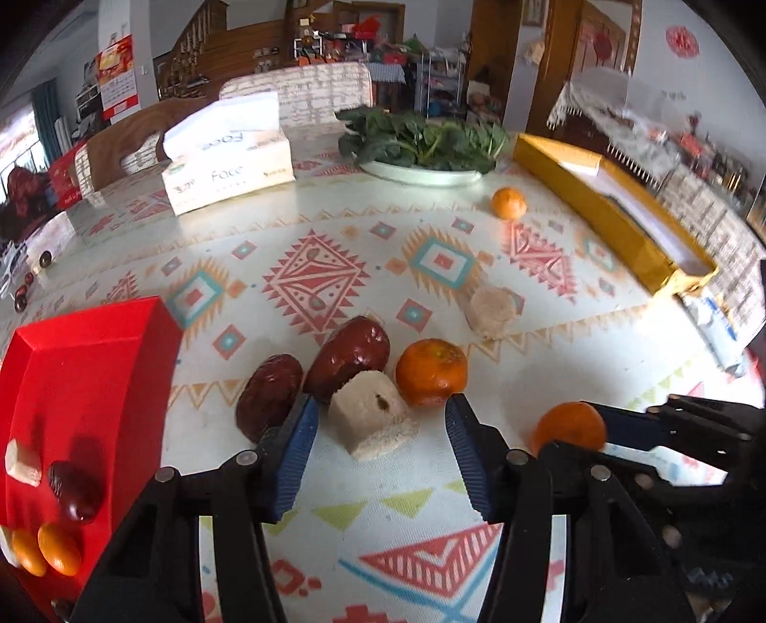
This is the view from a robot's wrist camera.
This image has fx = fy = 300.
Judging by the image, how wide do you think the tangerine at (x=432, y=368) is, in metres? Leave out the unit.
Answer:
0.033
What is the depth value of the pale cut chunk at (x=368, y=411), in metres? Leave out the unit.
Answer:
0.106
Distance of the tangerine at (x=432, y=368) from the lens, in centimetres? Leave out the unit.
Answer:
12.4
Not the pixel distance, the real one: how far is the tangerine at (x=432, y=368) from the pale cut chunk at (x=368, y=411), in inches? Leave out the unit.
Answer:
1.4
